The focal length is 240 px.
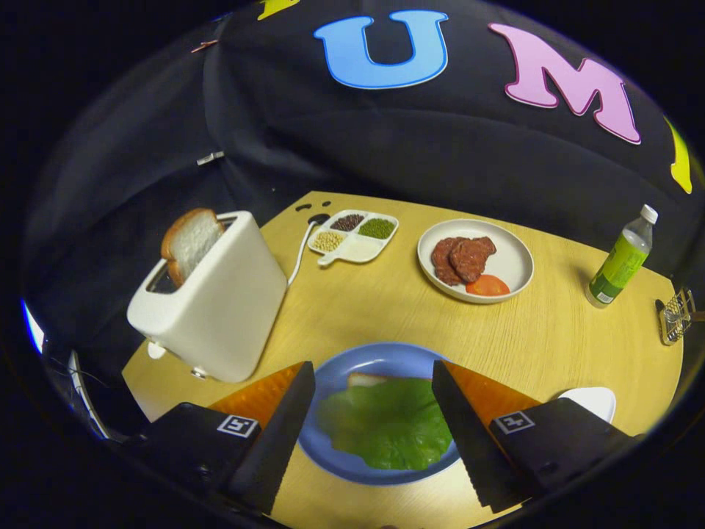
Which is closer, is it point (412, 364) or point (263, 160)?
point (412, 364)

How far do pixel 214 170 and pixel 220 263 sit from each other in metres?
0.71

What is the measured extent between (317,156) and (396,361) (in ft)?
2.13

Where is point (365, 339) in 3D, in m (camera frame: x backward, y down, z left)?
(-0.306, 0.115, -0.016)

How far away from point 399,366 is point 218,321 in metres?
0.22

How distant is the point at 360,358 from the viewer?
263 mm

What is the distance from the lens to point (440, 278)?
350 millimetres

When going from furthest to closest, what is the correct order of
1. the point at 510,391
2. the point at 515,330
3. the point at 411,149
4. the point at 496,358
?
1. the point at 411,149
2. the point at 515,330
3. the point at 496,358
4. the point at 510,391

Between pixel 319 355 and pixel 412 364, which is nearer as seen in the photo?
pixel 412 364

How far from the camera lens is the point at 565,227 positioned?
409 mm

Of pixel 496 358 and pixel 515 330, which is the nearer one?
pixel 496 358

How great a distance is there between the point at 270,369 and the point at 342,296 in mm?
169

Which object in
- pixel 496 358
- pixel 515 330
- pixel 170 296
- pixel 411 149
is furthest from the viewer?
pixel 411 149

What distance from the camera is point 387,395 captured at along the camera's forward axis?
8.58 inches

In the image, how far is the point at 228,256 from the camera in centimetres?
25.6

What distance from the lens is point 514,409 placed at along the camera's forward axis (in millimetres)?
65

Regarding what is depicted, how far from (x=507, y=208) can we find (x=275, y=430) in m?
0.61

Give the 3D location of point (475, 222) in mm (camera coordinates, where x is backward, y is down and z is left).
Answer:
(-431, -100, -243)

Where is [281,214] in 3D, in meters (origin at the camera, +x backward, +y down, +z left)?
(-0.645, -0.160, 0.201)

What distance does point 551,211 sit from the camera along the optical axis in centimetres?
41.0

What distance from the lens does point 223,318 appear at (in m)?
0.24

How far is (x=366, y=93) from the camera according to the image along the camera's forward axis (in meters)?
0.43

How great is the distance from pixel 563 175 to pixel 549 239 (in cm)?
17.6
